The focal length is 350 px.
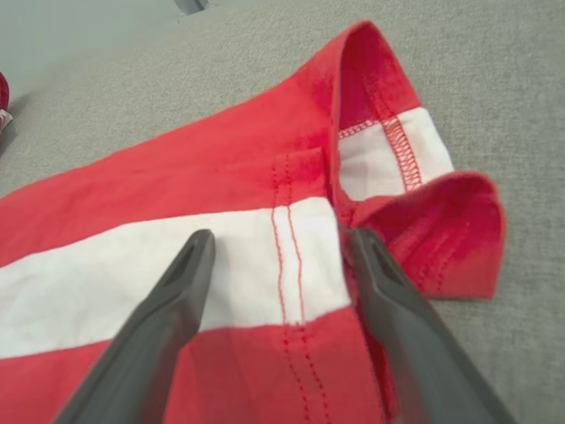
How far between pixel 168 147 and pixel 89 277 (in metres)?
0.074

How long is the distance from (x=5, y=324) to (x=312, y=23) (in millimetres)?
216

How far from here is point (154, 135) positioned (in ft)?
0.645

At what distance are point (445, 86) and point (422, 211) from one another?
2.31 inches

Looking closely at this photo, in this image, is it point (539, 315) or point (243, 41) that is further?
point (243, 41)

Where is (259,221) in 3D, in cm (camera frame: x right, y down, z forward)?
(-0.8, 0.3, 12.0)

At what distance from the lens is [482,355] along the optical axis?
3.33 inches

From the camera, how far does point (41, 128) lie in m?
0.280

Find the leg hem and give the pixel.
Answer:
(306, 255)

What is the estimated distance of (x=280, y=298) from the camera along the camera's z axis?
102 mm

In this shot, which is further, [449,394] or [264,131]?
[264,131]

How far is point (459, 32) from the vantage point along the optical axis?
5.83 inches

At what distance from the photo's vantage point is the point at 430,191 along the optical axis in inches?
4.07

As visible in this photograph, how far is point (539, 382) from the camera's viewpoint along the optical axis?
7.8 centimetres

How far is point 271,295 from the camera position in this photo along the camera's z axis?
0.338 feet

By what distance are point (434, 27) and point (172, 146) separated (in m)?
0.134

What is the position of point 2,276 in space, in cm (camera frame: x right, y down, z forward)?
(-12.9, 3.0, 15.4)

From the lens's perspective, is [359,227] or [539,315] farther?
[359,227]
